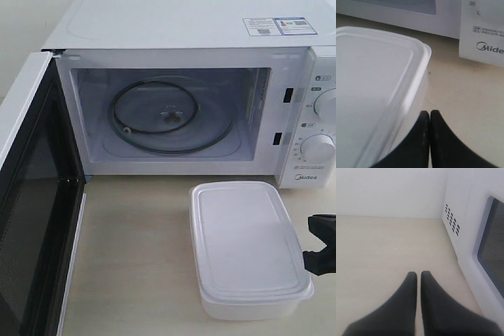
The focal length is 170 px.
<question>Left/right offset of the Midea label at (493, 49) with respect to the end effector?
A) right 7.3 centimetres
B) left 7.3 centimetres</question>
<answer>A) right 7.3 centimetres</answer>
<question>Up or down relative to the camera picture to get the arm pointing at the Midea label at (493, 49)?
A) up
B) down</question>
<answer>A) up</answer>
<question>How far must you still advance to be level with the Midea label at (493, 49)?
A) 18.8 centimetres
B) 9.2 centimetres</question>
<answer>B) 9.2 centimetres</answer>
